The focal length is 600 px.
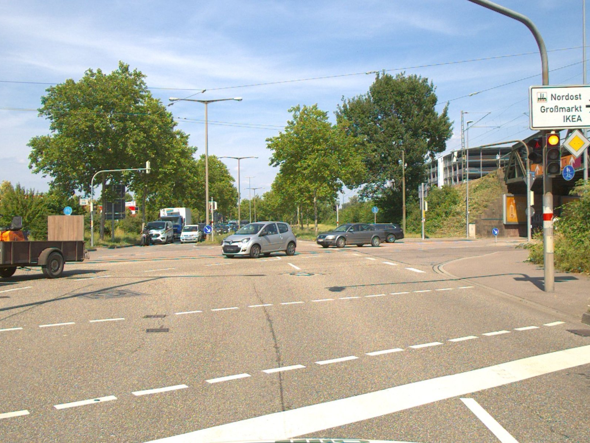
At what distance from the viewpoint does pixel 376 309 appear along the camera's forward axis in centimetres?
1022

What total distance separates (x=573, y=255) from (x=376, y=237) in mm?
20345

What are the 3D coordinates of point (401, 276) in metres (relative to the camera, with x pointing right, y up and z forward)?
(2.85, -1.41, 16.09)

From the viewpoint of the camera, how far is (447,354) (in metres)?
6.74

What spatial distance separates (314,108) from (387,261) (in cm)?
4098

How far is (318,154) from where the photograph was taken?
55668mm

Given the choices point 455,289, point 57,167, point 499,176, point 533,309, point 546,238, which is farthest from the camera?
point 499,176

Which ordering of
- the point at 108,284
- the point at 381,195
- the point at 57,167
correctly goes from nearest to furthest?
the point at 108,284 < the point at 57,167 < the point at 381,195

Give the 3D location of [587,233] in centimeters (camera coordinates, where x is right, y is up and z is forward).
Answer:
(804, -31, 1641)

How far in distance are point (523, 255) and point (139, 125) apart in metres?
35.2

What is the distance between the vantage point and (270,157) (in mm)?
59985

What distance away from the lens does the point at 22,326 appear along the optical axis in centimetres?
857

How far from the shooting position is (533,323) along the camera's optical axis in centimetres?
883

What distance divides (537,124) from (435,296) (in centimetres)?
402

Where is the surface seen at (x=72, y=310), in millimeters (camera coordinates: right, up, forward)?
(-3707, -1412, 9901)

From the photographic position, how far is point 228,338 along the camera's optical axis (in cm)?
765

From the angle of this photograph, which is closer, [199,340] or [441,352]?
[441,352]

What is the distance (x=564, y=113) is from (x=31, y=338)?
10.6m

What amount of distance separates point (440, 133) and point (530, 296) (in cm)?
5642

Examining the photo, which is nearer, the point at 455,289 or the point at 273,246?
the point at 455,289

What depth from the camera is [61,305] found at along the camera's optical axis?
10.7 meters

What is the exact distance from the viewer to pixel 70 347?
714 cm

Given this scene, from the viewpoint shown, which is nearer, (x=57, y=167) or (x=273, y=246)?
(x=273, y=246)
